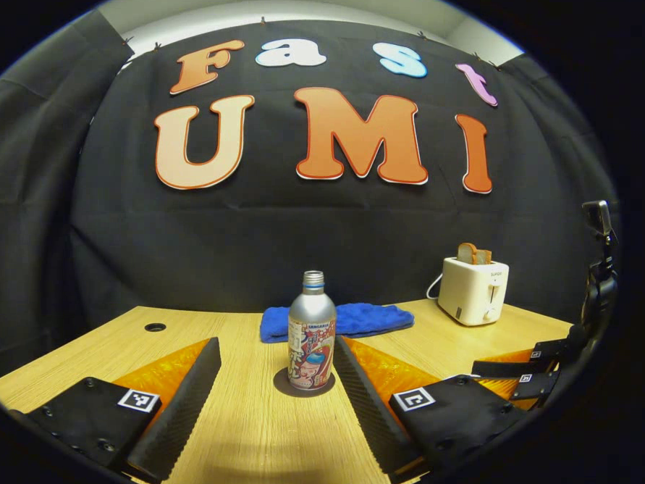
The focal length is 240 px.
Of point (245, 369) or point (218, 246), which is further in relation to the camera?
point (218, 246)

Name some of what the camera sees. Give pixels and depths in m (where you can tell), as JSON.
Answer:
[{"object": "dark round coaster", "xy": [282, 388], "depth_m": 0.267}, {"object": "silver printed water bottle", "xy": [311, 334]}]

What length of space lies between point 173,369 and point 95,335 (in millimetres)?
464

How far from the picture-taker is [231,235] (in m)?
0.524

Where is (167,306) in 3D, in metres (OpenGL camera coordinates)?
(-0.418, -0.209, -0.512)

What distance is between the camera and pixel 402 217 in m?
0.615

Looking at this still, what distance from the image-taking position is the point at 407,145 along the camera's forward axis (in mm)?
582

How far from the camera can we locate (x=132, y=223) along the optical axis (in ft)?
1.498

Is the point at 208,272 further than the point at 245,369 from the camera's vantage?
Yes

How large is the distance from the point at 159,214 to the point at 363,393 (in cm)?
59.8

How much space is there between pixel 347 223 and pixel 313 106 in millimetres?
363

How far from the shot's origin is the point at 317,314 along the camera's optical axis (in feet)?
0.845

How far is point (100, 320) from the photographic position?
445 mm

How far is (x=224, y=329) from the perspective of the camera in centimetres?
44.9

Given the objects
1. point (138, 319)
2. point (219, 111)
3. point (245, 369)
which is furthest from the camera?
point (219, 111)

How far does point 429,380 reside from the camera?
3.55 inches

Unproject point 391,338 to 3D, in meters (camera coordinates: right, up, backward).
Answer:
(0.152, -0.219, -0.428)

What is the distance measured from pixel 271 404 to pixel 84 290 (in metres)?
0.710
